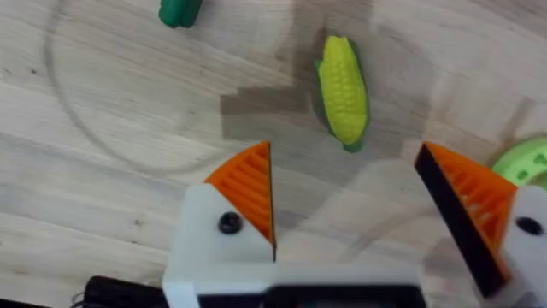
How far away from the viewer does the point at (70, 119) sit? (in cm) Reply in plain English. 27 cm or so.
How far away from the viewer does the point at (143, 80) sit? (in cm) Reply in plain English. 26 cm or so.
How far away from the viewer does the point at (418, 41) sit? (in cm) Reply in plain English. 26 cm or so.
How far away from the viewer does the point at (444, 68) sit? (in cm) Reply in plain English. 27 cm or so.
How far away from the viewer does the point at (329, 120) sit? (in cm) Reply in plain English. 26 cm or so.
